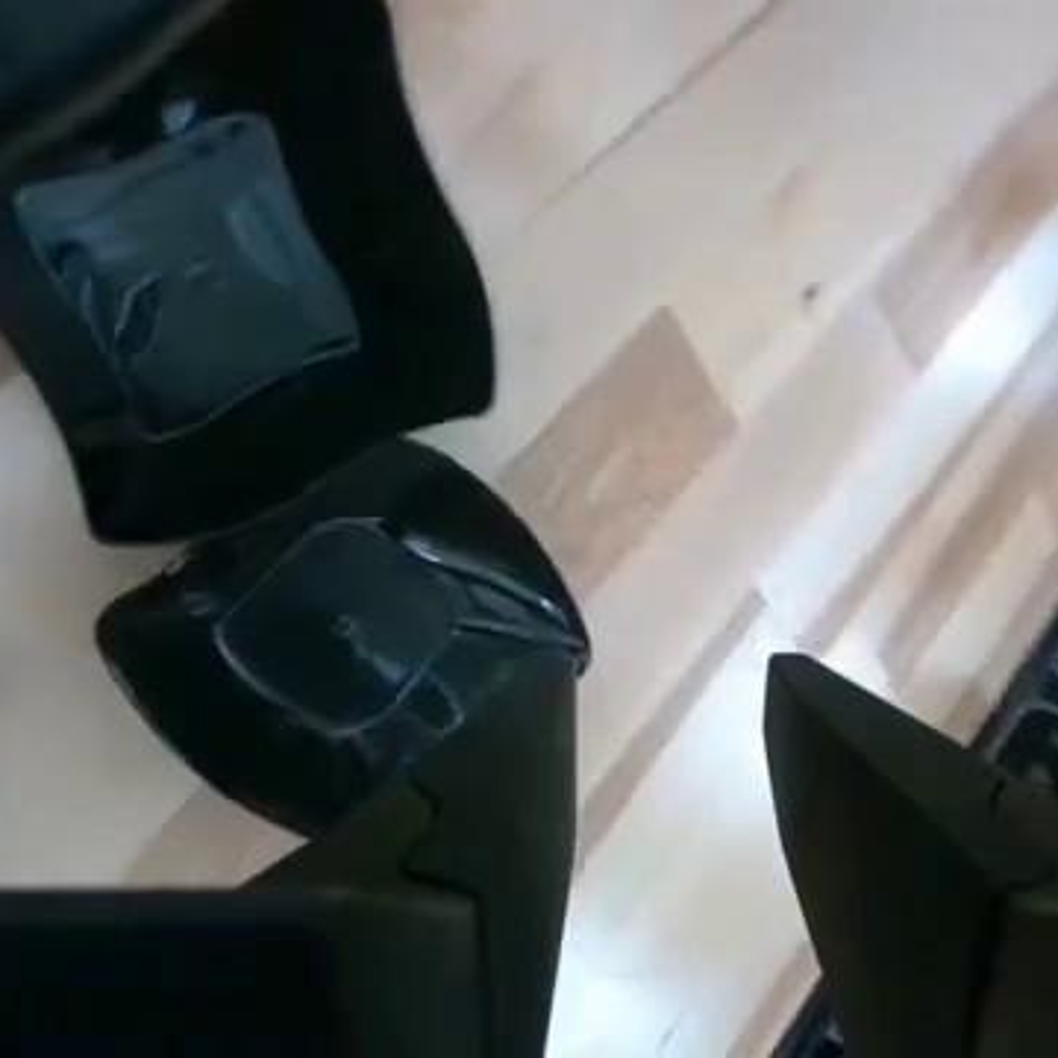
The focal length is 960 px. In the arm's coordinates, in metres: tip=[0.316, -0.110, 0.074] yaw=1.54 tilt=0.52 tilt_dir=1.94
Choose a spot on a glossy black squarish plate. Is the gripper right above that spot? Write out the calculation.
Glossy black squarish plate: at (333, 633)
Spot straight below the gripper: (402, 559)
Offset right in the picture ~ -0.016 m
Offset up in the picture ~ -0.015 m
Picture right, in the arm's axes = (cos(yaw), sin(yaw)) = (cos(1.54), sin(1.54)) = (0.031, 1.000)
Picture up, in the arm's axes = (-sin(yaw), cos(yaw)) = (-1.000, 0.031)
Move = offset right * picture right + offset up * picture up = -0.016 * (0.031, 1.000) + (-0.015) * (-1.000, 0.031) = (0.015, -0.016) m
Goal = tip + move = (0.316, -0.110) + (0.015, -0.016) = (0.331, -0.126) m
Distance to move = sqrt(0.015**2 + (-0.016)**2) = 0.022 m
Lined up (within 0.02 m)? 0.022 >= 0.02, so no
